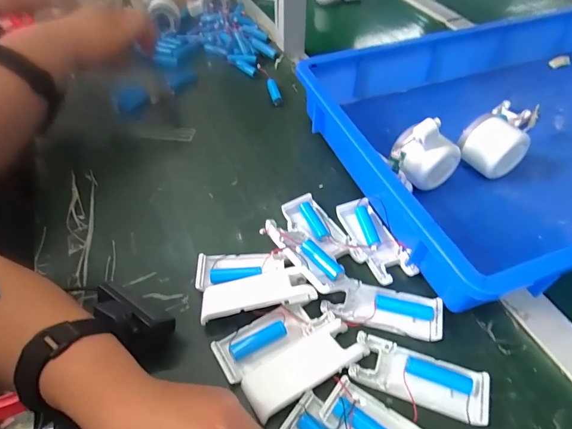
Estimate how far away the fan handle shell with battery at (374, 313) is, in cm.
32.8
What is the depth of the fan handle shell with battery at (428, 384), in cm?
29.6
